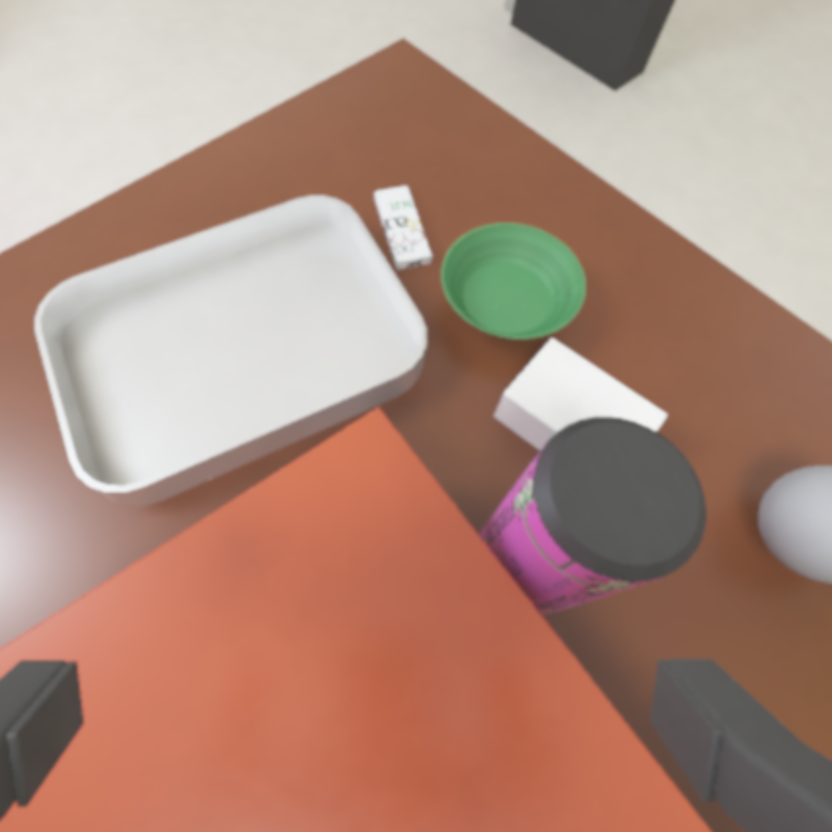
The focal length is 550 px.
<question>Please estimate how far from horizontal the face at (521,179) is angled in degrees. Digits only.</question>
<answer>0</answer>
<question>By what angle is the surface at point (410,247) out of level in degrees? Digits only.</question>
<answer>1</answer>
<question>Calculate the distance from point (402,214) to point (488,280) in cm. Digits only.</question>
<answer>8</answer>
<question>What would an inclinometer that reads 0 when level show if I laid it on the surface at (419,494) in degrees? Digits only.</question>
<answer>0</answer>
